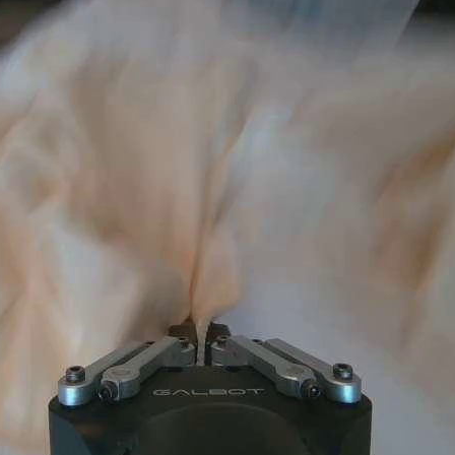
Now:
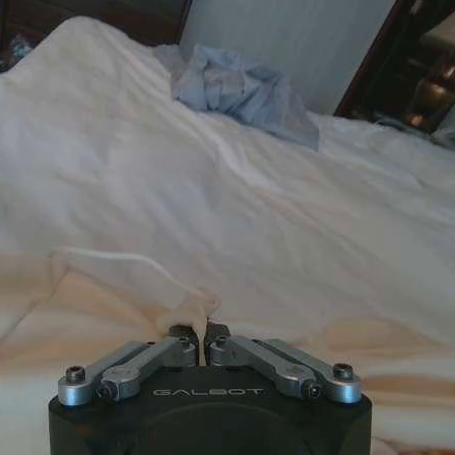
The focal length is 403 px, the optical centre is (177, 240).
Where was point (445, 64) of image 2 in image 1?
out of view
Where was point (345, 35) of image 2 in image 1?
out of view
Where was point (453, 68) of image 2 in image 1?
out of view
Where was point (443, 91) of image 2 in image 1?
out of view
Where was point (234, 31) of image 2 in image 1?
out of view
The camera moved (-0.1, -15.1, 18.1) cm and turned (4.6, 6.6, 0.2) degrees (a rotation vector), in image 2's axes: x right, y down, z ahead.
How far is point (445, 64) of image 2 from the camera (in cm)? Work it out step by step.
Same point in image 1: out of view, so can't triangulate
Depth by eye ≈ 217.7 cm
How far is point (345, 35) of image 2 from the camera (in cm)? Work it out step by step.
Same point in image 1: out of view, so can't triangulate
Depth by eye ≈ 322.1 cm
